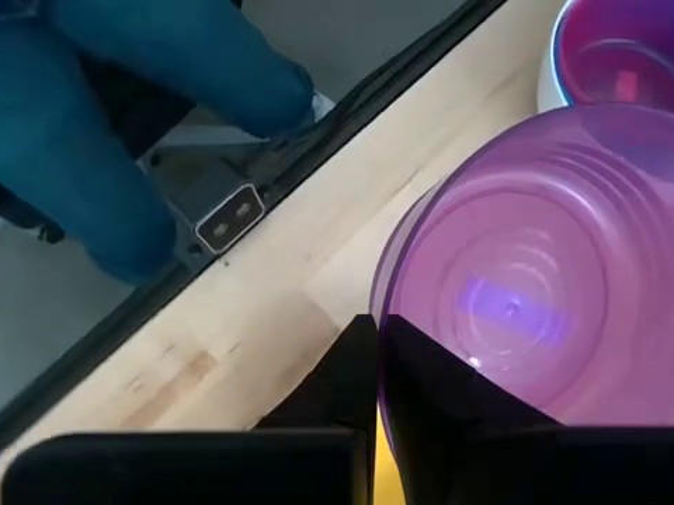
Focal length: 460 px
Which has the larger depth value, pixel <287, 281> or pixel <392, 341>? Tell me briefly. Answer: Pixel <287, 281>.
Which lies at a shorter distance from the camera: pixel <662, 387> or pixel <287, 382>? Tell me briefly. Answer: I'd say pixel <662, 387>.
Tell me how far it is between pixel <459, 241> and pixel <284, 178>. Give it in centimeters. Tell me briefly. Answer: About 19.3 centimetres, straight-line.
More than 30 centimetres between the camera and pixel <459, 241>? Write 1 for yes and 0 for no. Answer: 0
